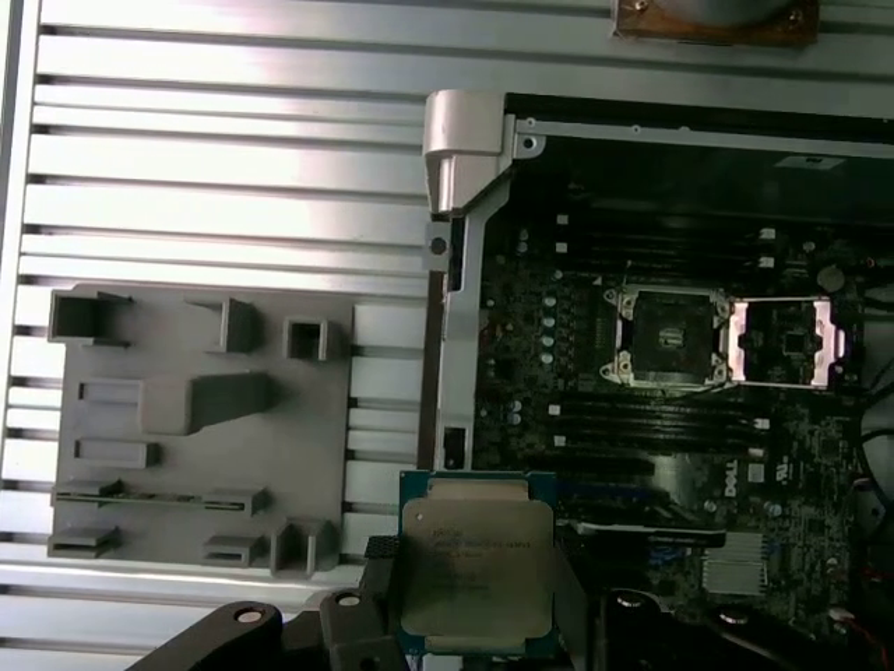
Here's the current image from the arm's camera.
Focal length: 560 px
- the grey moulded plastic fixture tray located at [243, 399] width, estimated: 21.7 centimeters
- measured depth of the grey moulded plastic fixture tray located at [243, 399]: 37.8 centimeters
